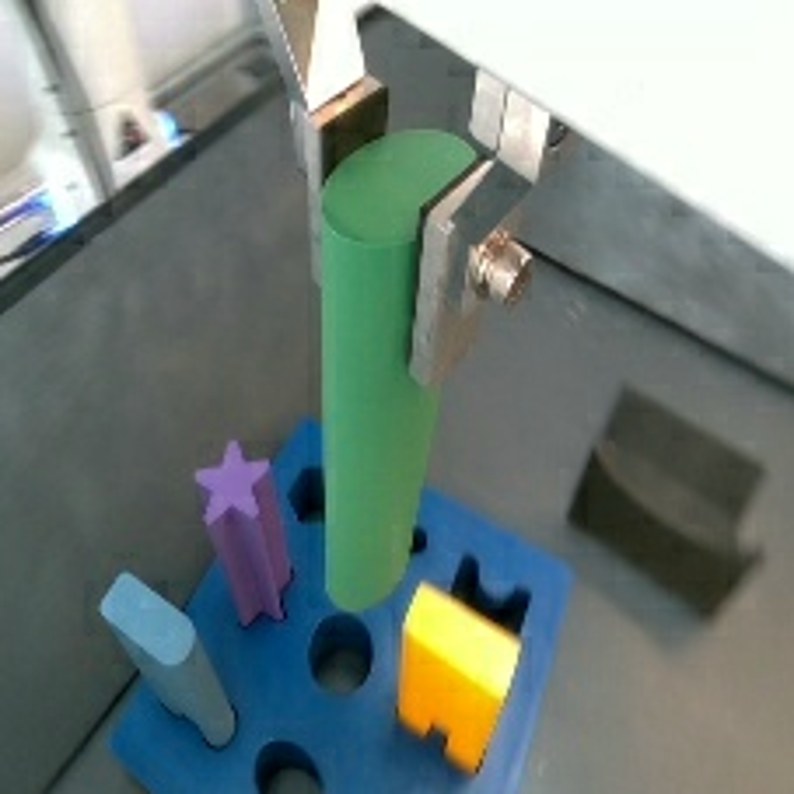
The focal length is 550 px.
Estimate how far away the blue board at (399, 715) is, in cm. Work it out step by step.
Physical size ≈ 23.0 cm
Edges: (193, 599), (519, 782)
Size in the image = √((519 - 193)² + (782 - 599)²) = 374 px
Distance from the camera = focal length · physical size / size in the image = 550 · 23.0 / 374 = 33.8 cm
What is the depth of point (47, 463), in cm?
37.9
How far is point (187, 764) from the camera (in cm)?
33.4
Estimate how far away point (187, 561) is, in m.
0.44
